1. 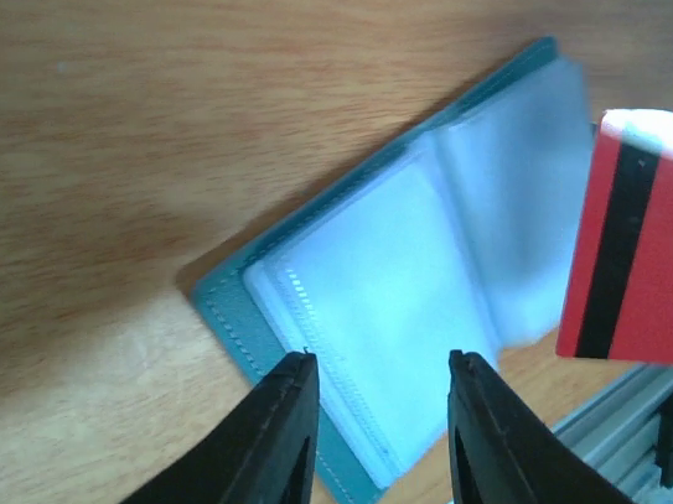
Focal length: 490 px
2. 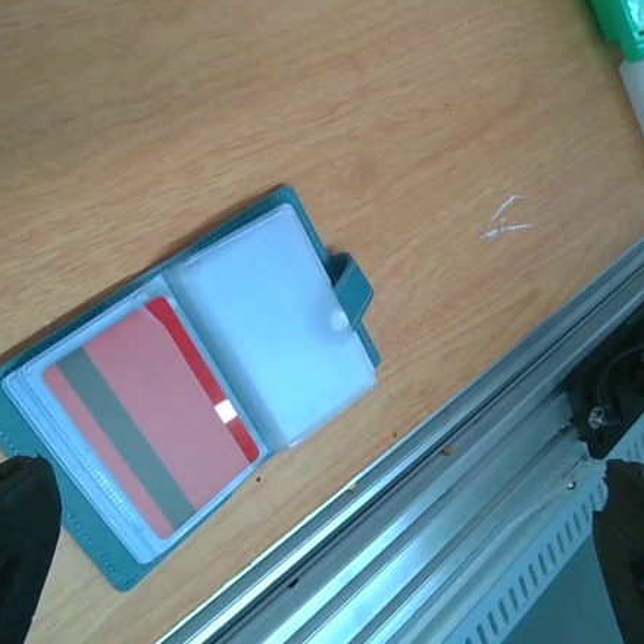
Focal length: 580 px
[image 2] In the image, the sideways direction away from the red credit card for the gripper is right.
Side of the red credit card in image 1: right.
